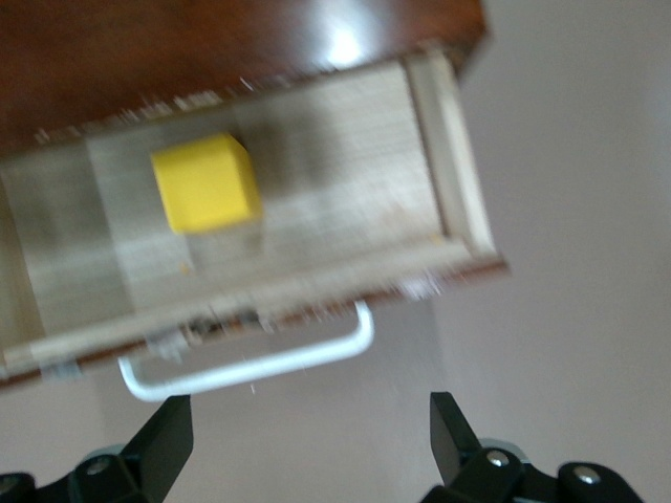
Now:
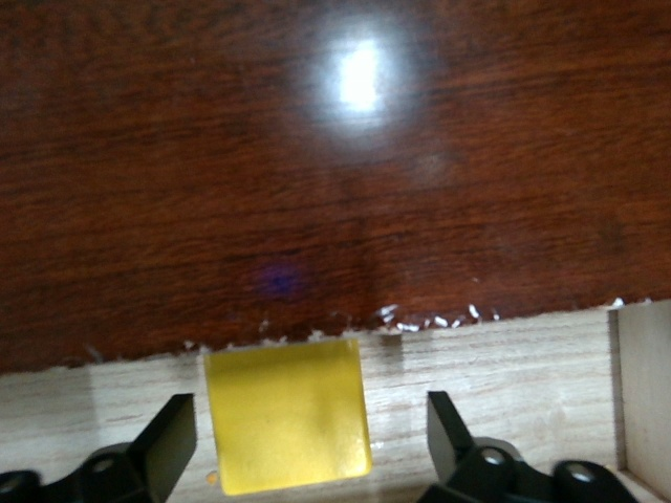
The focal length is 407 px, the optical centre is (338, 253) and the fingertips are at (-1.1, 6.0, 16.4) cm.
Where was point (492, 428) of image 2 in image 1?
[354, 220]
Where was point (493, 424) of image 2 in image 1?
[354, 218]
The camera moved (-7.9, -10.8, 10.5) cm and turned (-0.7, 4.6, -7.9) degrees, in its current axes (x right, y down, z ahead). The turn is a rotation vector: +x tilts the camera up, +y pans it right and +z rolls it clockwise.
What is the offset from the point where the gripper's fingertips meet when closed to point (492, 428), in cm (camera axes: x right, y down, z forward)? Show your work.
Match in image 1: (354, 220)
Lens distortion: small
With the camera's turn undone = (354, 220) rotated by (0.7, -4.6, 7.9) degrees = (326, 215)
Shift in y = 215 - 428 = -213 px
Pixels from centre = 215 - 253 = -38 px
Depth = (focal length * move down - pixels from centre * move ahead) / shift = (407 * (-10.8) - (-38) * 10.5) / (-213) = (-4395.6 - (-399)) / (-213) = -3996.6 / (-213) = 18.8 cm
Right of the camera = (x - centre x) * depth / focal length = (492 - 338) * 18.8 / 407 = 7.1 cm
Down from the camera = (y - centre y) * depth / focal length = (428 - 253) * 18.8 / 407 = 8.1 cm
Offset = (right, down, depth) - fingertips = (7.1, 8.1, 18.8) - (-1.1, 6.0, 16.4) = (8.2, 2.1, 2.4) cm
Would closing now pinch that exact spot? no
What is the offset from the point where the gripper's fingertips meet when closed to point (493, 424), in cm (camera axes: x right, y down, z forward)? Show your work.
Match in image 1: (354, 218)
Lens distortion: small
With the camera's turn undone = (354, 218) rotated by (0.7, -4.6, 7.9) degrees = (326, 213)
Shift in y = 213 - 424 = -211 px
Pixels from centre = 213 - 253 = -40 px
Depth = (focal length * move down - pixels from centre * move ahead) / shift = (407 * (-10.8) - (-40) * 10.5) / (-211) = (-4395.6 - (-420)) / (-211) = -3975.6 / (-211) = 18.8 cm
Right of the camera ~ 7.3 cm
Down from the camera ~ 8.1 cm
Offset = (right, down, depth) - fingertips = (7.3, 8.1, 18.8) - (-1.1, 6.0, 16.4) = (8.4, 2.1, 2.4) cm
Would closing now pinch that exact spot? no
